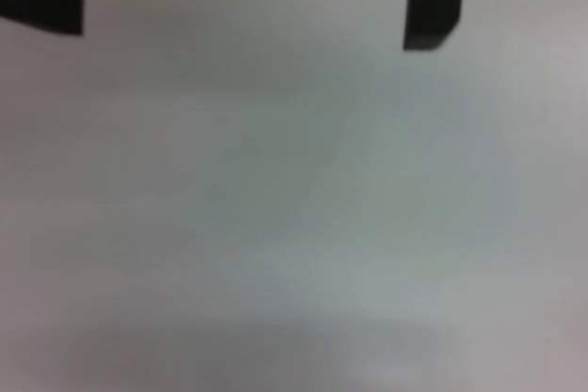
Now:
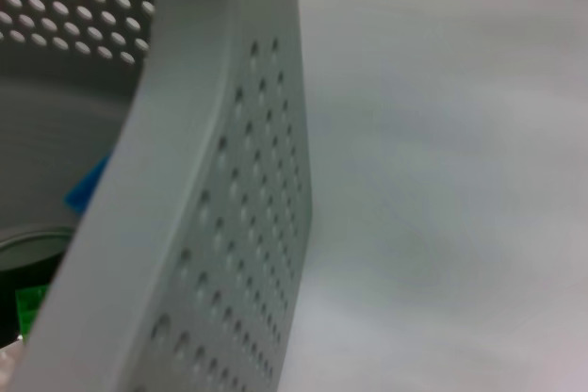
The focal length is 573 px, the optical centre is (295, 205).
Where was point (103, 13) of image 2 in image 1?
out of view
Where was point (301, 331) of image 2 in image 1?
out of view
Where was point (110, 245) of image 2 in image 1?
out of view
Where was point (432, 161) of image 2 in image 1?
[53, 145]
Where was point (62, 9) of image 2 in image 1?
out of view
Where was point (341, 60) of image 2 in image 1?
out of view
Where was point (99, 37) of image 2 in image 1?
out of view
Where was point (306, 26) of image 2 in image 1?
out of view
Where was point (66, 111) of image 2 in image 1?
out of view
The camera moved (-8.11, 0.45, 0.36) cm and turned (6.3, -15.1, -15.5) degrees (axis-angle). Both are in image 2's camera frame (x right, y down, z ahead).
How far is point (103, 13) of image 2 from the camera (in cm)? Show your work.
In image 1: out of view, so can't triangulate
Depth by eye ≈ 20.8 cm
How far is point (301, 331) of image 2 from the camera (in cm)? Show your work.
In image 1: out of view, so can't triangulate
Depth by eye ≈ 20.7 cm
